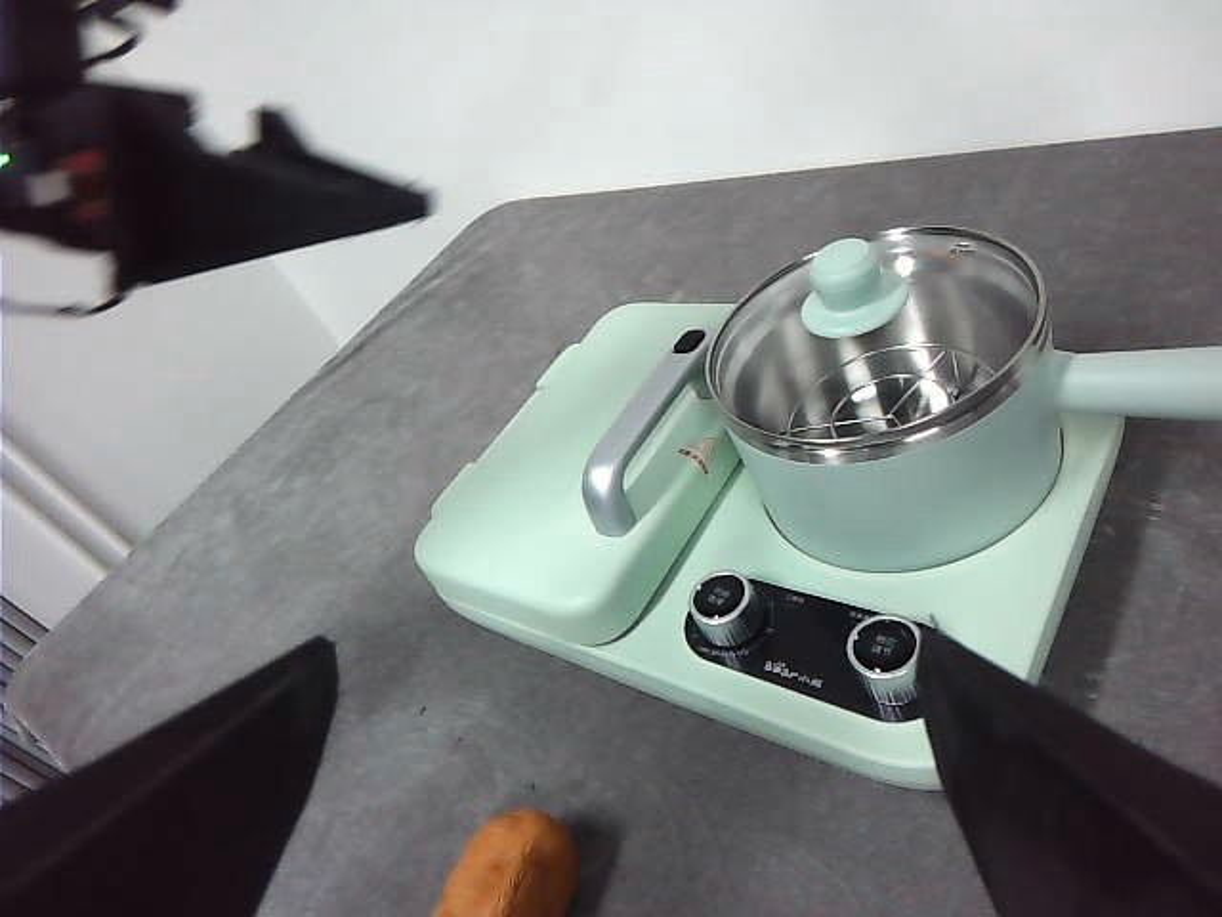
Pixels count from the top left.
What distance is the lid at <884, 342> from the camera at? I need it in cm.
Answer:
Maybe 42.3 cm.
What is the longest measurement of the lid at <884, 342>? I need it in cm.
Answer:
It's about 15.4 cm long.
